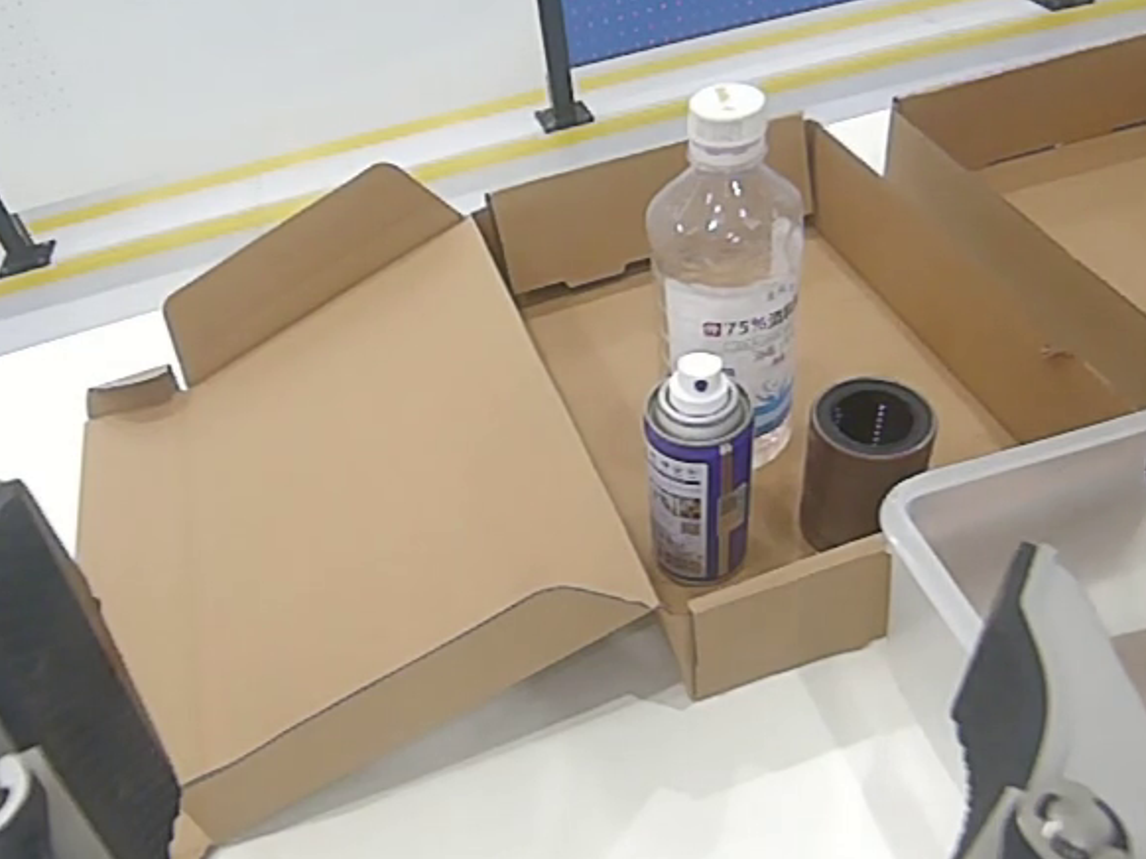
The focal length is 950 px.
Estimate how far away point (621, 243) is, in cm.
59.0
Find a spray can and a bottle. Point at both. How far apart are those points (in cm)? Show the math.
Spray can: at (698, 422), depth ~ 36.8 cm
Bottle: at (725, 227), depth ~ 38.0 cm
Offset across the image ~ 8.1 cm
Depth offset = 38.0 - 36.8 = 1.2 cm
Distance = sqrt(offset across the image**2 + depth offset**2) = sqrt(8.1**2 + 1.2**2) = 8.2 cm
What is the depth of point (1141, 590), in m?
0.40
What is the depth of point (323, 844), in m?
0.38
